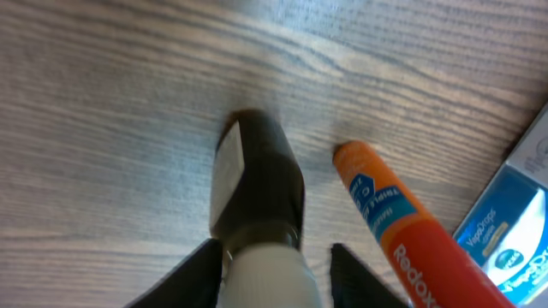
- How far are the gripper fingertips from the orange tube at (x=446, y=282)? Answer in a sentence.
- That's about 6.0 centimetres.
